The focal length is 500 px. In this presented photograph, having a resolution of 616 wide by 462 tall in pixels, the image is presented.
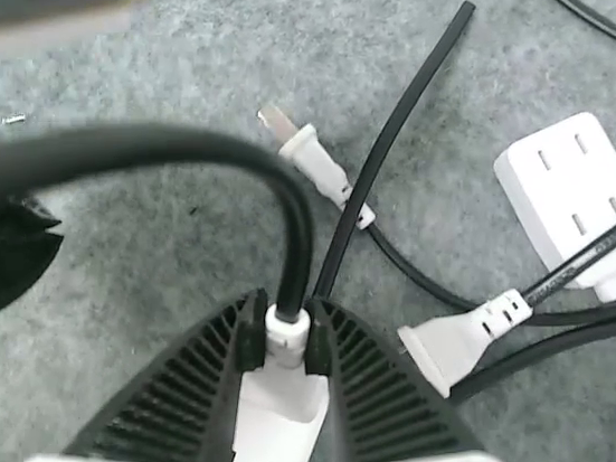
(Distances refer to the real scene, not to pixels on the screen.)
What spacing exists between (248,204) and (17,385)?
0.102 meters

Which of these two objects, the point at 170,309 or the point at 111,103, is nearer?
the point at 170,309

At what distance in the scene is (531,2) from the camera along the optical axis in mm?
189

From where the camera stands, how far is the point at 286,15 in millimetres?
201

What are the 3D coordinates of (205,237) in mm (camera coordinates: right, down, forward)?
(-37, 2, 184)

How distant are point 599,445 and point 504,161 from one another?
0.304 feet

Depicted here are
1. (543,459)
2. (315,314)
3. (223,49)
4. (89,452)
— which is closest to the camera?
(89,452)

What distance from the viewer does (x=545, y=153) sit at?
154mm

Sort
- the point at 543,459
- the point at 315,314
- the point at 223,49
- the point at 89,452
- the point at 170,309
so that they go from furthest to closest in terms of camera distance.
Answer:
1. the point at 223,49
2. the point at 170,309
3. the point at 543,459
4. the point at 315,314
5. the point at 89,452

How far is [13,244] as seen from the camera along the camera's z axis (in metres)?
0.147

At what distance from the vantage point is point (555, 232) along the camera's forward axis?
151 millimetres

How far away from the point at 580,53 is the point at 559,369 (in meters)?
0.113

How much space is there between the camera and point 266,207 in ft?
0.602

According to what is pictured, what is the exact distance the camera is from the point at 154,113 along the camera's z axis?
197 mm

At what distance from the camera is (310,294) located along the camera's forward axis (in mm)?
176

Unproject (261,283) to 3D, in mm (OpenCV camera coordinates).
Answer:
(-16, 18, 177)

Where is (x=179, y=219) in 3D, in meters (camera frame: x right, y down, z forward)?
(-0.047, -0.004, 0.186)

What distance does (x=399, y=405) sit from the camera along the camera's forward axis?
91 millimetres

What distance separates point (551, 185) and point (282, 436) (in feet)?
0.376

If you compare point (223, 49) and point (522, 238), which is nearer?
point (522, 238)

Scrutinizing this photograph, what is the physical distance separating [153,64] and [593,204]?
0.546ft

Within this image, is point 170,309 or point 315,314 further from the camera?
point 170,309
